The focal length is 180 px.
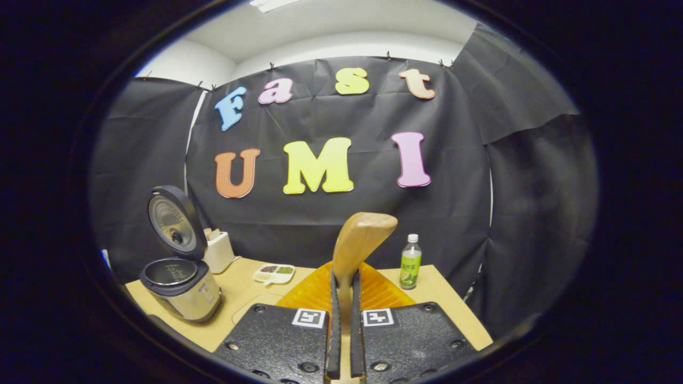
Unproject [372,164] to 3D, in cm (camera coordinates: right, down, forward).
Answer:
(14.8, -17.5, 80.7)

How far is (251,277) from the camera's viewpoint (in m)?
0.556

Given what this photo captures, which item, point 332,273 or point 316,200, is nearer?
point 332,273

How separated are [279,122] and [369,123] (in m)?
0.493

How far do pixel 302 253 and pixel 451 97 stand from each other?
130.0 cm

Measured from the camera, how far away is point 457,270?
2.346 feet

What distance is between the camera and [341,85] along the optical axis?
2.628 feet

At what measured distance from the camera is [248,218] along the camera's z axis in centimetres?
82.4

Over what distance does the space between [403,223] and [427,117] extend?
0.641 metres

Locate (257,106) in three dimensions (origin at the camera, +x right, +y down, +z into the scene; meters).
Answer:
(-0.514, -0.620, 0.827)

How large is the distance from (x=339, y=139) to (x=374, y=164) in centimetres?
22.8

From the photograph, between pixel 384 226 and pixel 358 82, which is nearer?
pixel 384 226

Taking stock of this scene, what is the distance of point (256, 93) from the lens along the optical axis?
0.817m

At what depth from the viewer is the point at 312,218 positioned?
82.4cm

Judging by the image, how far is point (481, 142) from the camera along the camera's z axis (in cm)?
65.6

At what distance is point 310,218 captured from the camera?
82.4cm
